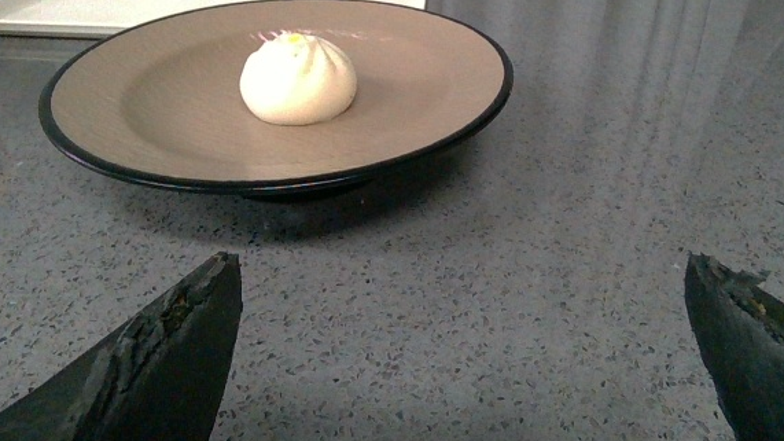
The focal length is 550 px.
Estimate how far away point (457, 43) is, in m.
0.31
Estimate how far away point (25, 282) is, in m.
0.21
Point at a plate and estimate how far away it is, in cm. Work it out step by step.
Position in the image: (146, 109)
Endpoints: (41, 97), (507, 97)
Size in pixels = 507 − 41 = 466 px
Real size ≈ 20.3 cm
Distance from the camera = focal length × real size ÷ size in pixels = 550 × 20.3 ÷ 466 = 24.0 cm
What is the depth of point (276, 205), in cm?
25.4
